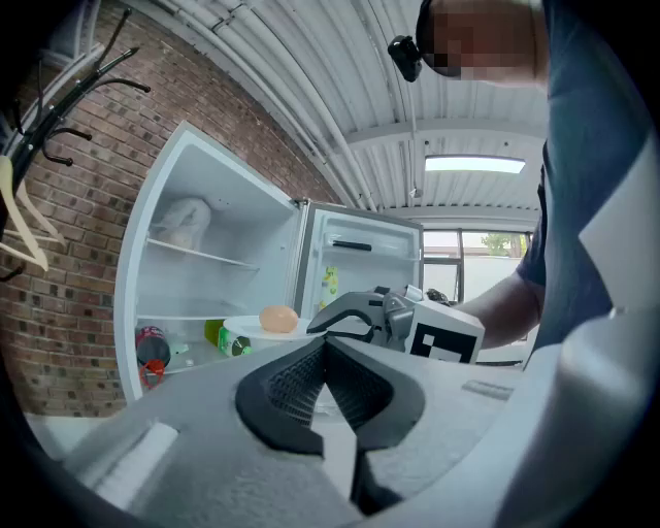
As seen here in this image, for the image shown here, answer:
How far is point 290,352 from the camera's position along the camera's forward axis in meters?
0.08

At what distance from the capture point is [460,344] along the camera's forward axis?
0.309 ft

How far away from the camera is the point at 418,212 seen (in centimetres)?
287.2

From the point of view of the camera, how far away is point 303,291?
501 millimetres

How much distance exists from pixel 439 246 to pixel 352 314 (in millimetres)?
3739

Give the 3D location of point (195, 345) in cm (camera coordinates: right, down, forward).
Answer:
(-58.0, 36.0, 49.7)

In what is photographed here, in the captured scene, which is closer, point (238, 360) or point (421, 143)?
point (238, 360)

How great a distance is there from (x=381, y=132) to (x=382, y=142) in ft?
0.39

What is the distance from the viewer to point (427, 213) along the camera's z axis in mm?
2784

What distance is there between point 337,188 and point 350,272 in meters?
2.00

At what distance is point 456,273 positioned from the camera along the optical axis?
2.76 metres

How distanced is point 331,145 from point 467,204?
2.97 m

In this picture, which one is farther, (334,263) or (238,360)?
(334,263)

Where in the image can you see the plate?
(248, 331)

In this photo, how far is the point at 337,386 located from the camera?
0.290 ft

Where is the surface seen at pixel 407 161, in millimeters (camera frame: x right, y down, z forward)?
(1098, -1434, 1840)

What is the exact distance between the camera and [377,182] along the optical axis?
2.40m

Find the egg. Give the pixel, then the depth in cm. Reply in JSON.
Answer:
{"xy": [277, 320], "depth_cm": 19.9}

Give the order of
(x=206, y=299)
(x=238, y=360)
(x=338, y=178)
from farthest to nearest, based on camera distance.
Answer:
(x=338, y=178) → (x=206, y=299) → (x=238, y=360)
